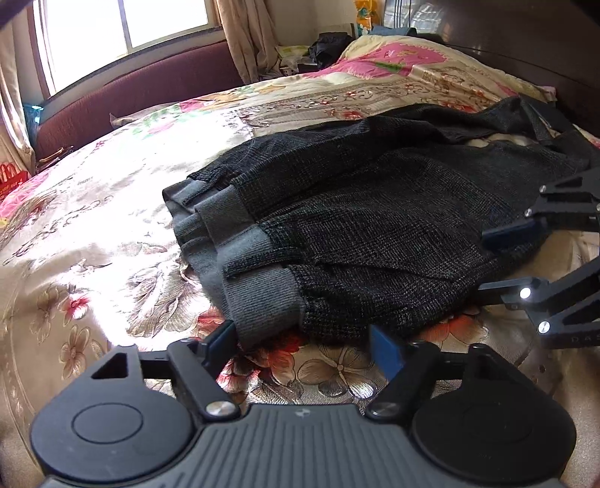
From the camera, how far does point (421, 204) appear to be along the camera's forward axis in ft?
0.779

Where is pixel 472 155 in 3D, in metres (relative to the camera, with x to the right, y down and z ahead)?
(0.233, -0.147, 0.317)

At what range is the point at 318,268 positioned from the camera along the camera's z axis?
0.182m

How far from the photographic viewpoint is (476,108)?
1.602 feet

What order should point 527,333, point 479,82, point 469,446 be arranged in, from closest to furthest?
point 469,446
point 527,333
point 479,82

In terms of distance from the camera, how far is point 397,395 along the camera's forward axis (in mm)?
66

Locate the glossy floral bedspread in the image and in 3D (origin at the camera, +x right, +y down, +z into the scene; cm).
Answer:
[93, 225], at (-26.5, -4.7, 28.0)

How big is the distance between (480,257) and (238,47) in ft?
6.735

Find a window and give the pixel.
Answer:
(124, 33)

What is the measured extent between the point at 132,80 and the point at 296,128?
1752 mm

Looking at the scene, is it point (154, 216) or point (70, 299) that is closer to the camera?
point (70, 299)

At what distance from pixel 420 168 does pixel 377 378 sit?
0.230 meters

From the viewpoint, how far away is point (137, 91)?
1.368 m

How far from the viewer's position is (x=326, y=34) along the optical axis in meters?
1.296

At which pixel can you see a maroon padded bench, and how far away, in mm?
(142,89), 1381 mm

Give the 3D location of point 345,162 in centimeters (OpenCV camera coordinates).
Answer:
(4.3, -10.2, 27.3)

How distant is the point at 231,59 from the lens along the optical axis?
1530mm

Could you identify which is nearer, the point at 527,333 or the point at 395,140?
the point at 527,333

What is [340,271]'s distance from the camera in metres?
0.181

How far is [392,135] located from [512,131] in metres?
0.362
